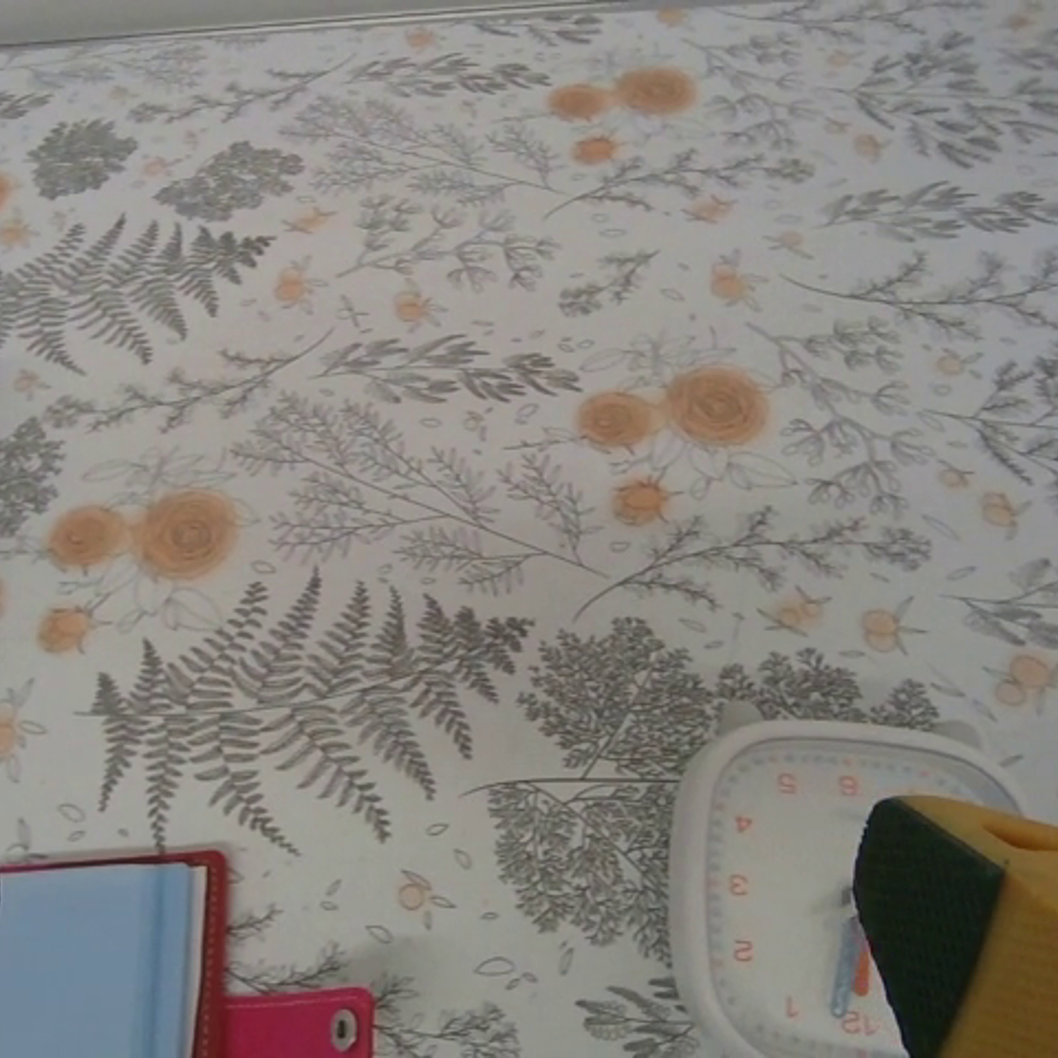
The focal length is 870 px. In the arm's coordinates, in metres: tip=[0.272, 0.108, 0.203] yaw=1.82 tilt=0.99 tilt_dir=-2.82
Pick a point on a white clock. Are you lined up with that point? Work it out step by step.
White clock: at (827, 882)
Spot straight below the gripper: (493, 962)
Gap right in the picture ≈ 0.091 m
Gap up in the picture ≈ 0.016 m
Picture right, in the arm's axes = (cos(yaw), sin(yaw)) = (cos(1.82), sin(1.82)) = (-0.247, 0.969)
Picture up, in the arm's axes = (-sin(yaw), cos(yaw)) = (-0.969, -0.247)
Move = gap right × picture right + gap up × picture up = 0.091 × (-0.247, 0.969) + 0.016 × (-0.969, -0.247) = (-0.038, 0.084) m
Goal = tip + move = (0.272, 0.108) + (-0.038, 0.084) = (0.234, 0.192) m
Length of the move = √((-0.038)² + 0.084²) = 0.092 m
Lined up (within 0.02 m)? 0.092 ≥ 0.02, so no
